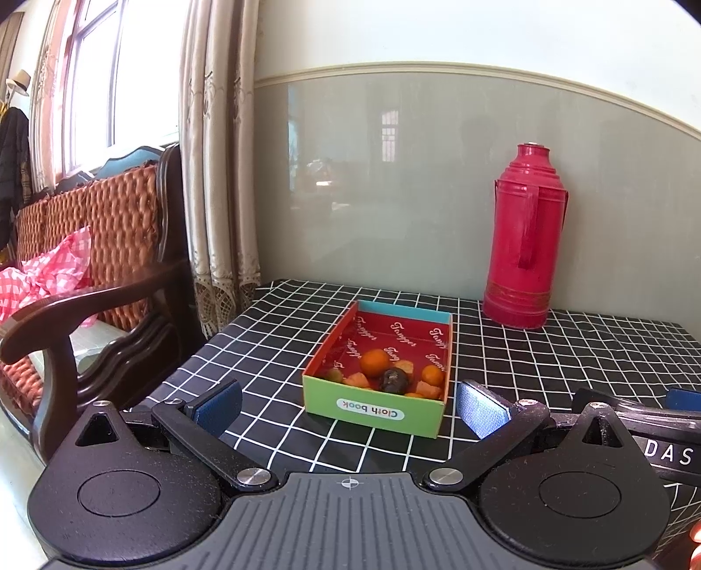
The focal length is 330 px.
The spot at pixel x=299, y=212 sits 79.2 centimetres from the camera.
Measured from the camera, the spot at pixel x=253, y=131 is 68.2 centimetres away.
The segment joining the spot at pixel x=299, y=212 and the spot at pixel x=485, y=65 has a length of 58.1 centimetres.
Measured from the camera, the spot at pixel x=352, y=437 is 34.6 centimetres away.
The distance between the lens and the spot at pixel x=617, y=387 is 38.6 centimetres.
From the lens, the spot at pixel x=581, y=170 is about 55.6 centimetres away.
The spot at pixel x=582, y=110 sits 50.2 centimetres from the camera.
